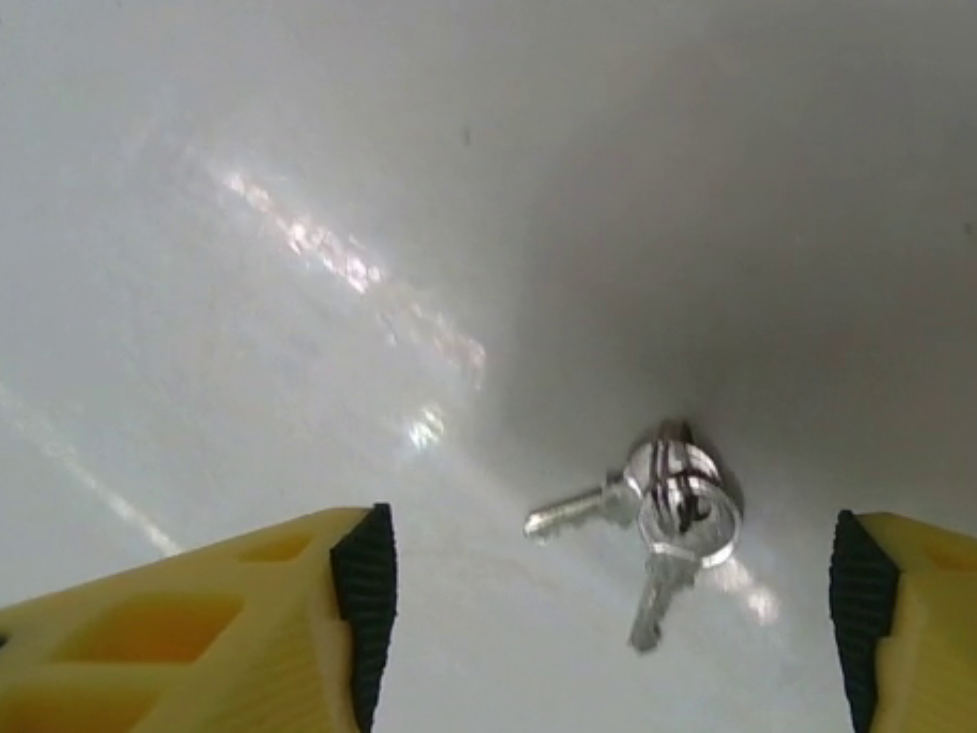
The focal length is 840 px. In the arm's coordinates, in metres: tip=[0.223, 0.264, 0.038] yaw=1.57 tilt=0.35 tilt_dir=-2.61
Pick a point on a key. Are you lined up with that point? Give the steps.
Key: at (613, 504)
Spot straight below the gripper: (646, 459)
Offset right in the picture ~ -0.005 m
Offset up in the picture ~ -0.007 m
Picture right, in the arm's axes = (cos(yaw), sin(yaw)) = (cos(1.57), sin(1.57)) = (0.001, 1.000)
Picture up, in the arm's axes = (-sin(yaw), cos(yaw)) = (-1.000, 0.001)
Move = offset right * picture right + offset up * picture up = -0.005 * (0.001, 1.000) + (-0.007) * (-1.000, 0.001) = (0.007, -0.005) m
Target = tip + move = (0.223, 0.264) + (0.007, -0.005) = (0.230, 0.259) m
Distance to move = sqrt(0.007**2 + (-0.005)**2) = 0.009 m
Lined up (within 0.02 m)? 0.009 < 0.02, so yes
